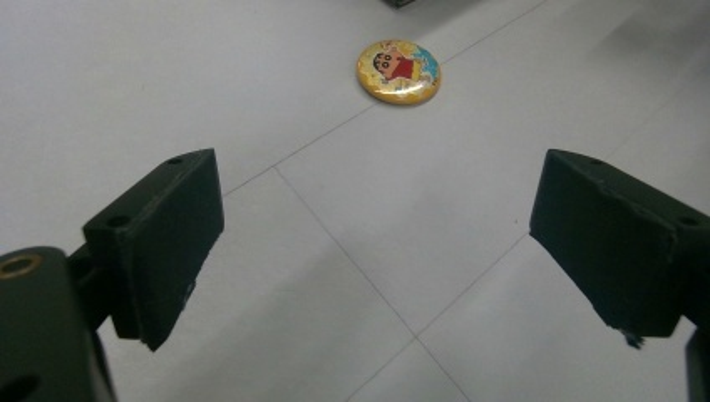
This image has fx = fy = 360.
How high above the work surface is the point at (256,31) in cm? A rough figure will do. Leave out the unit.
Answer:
0
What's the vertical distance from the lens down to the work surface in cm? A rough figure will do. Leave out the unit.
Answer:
14
